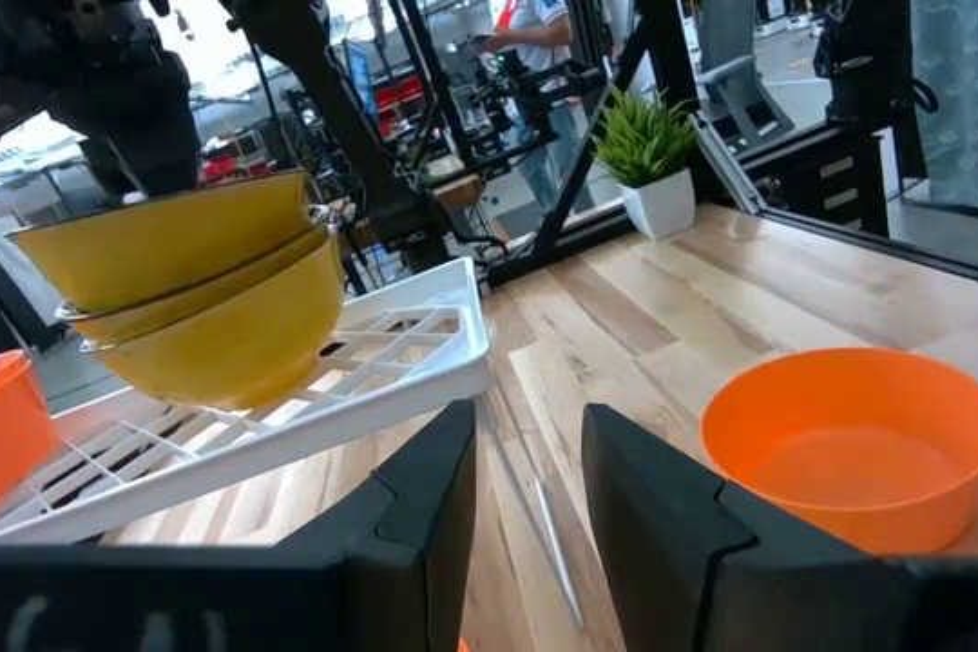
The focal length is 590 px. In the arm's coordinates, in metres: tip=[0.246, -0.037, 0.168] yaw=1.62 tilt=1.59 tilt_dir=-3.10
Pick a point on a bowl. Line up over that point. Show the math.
Bowl: at (853, 431)
Where the gripper would land: below the image
Error right in the image ~ 0.141 m
Error up in the image ~ 0.182 m
Image right, in the arm's axes = (cos(yaw), sin(yaw)) = (cos(1.62), sin(1.62)) = (-0.049, 0.999)
Image up, in the arm's axes = (-sin(yaw), cos(yaw)) = (-0.999, -0.049)
Move = error right * image right + error up * image up = 0.141 * (-0.049, 0.999) + 0.182 * (-0.999, -0.049) = (-0.189, 0.132) m
Target = tip + move = (0.246, -0.037) + (-0.189, 0.132) = (0.057, 0.095) m
Distance to move = sqrt((-0.189)**2 + 0.132**2) = 0.231 m
Lined up before moving (within 0.02 m)? 0.231 >= 0.02, so no
